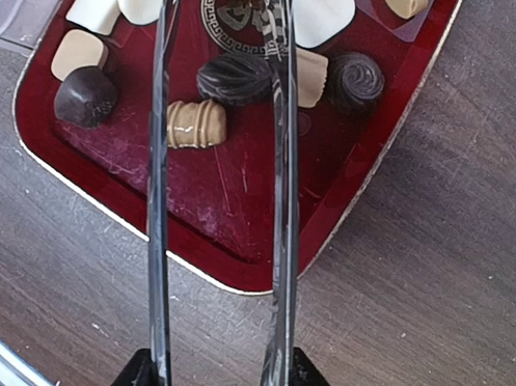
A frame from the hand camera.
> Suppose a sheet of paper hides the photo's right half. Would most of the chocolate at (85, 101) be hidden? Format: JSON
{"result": "no"}
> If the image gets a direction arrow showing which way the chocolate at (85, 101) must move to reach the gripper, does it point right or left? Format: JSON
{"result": "right"}
